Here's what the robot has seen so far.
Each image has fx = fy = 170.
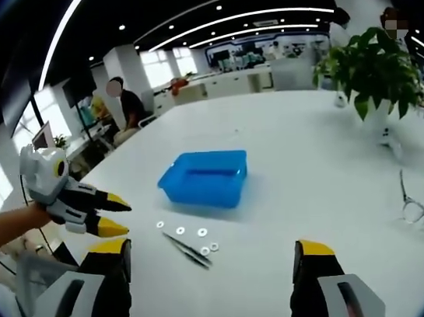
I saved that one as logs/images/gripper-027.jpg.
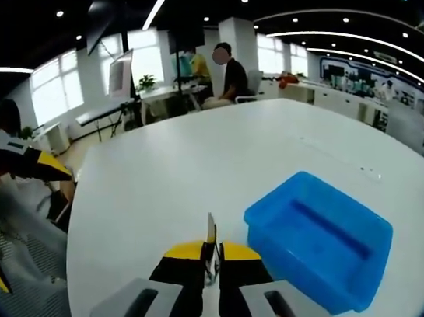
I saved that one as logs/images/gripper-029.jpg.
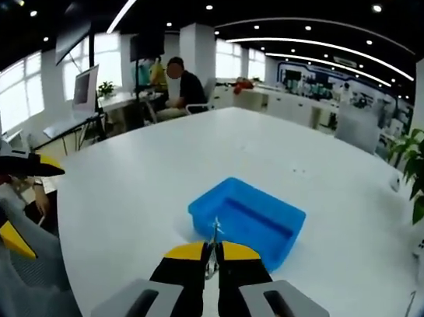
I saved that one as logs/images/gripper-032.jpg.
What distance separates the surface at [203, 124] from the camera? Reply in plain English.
The range from the camera to the surface at [203, 124] is 79 centimeters.
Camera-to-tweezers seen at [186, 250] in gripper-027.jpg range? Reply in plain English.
The camera sees the tweezers seen at [186, 250] in gripper-027.jpg at a depth of 24 centimeters.
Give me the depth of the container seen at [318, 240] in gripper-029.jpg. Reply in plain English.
The camera sees the container seen at [318, 240] in gripper-029.jpg at a depth of 16 centimeters.
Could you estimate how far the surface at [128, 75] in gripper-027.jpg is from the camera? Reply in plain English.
The camera sees the surface at [128, 75] in gripper-027.jpg at a depth of 324 centimeters.
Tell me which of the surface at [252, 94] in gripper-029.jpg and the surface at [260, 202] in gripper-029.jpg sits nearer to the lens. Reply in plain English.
Measured from the camera, the closer of the surface at [252, 94] in gripper-029.jpg and the surface at [260, 202] in gripper-029.jpg is the surface at [260, 202] in gripper-029.jpg.
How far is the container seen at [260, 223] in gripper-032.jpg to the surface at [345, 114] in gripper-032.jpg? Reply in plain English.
The actual distance between the container seen at [260, 223] in gripper-032.jpg and the surface at [345, 114] in gripper-032.jpg is close to 142 centimeters.
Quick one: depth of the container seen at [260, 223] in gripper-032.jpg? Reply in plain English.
The container seen at [260, 223] in gripper-032.jpg lies at roughly 28 centimeters from the camera.
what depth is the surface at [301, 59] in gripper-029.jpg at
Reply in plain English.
The range from the camera to the surface at [301, 59] in gripper-029.jpg is 478 centimeters.
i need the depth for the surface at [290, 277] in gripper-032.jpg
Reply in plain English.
The surface at [290, 277] in gripper-032.jpg sits 18 centimeters from the camera.
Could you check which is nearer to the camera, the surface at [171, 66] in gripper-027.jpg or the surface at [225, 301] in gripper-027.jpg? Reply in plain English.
The nearer to the camera, of the surface at [171, 66] in gripper-027.jpg and the surface at [225, 301] in gripper-027.jpg, is the surface at [225, 301] in gripper-027.jpg.
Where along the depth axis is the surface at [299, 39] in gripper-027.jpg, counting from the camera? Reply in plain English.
The picture puts the surface at [299, 39] in gripper-027.jpg at a depth of 366 centimeters.
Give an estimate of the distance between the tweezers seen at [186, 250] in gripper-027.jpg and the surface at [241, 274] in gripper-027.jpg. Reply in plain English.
Going straight from the tweezers seen at [186, 250] in gripper-027.jpg to the surface at [241, 274] in gripper-027.jpg covers 10 centimeters.
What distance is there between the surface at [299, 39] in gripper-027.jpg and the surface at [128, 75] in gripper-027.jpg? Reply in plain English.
The actual distance between the surface at [299, 39] in gripper-027.jpg and the surface at [128, 75] in gripper-027.jpg is close to 519 centimeters.
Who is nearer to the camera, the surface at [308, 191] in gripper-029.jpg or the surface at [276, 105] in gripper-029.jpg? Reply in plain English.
The nearer to the camera, of the surface at [308, 191] in gripper-029.jpg and the surface at [276, 105] in gripper-029.jpg, is the surface at [308, 191] in gripper-029.jpg.
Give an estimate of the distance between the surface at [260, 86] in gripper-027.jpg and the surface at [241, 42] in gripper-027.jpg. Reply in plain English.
As the crow flies, the surface at [260, 86] in gripper-027.jpg to the surface at [241, 42] in gripper-027.jpg is 298 centimeters.
